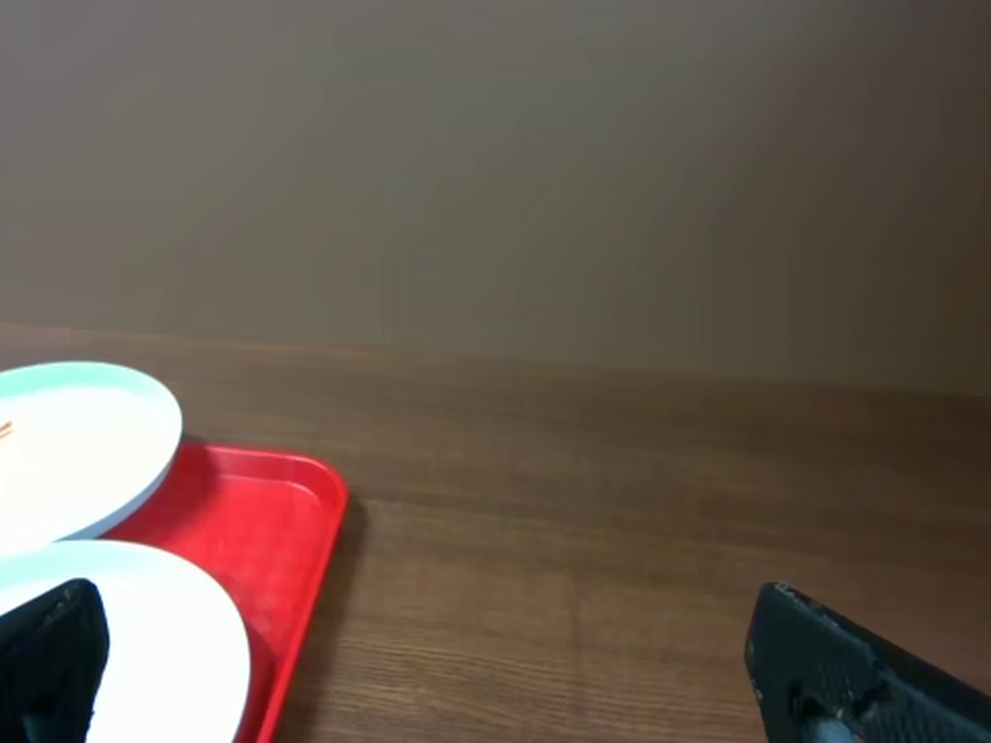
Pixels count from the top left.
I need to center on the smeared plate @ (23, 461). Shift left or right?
left
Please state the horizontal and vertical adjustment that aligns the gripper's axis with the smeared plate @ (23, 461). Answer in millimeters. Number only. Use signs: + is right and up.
(-258, -157)
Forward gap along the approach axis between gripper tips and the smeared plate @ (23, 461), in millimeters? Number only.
285
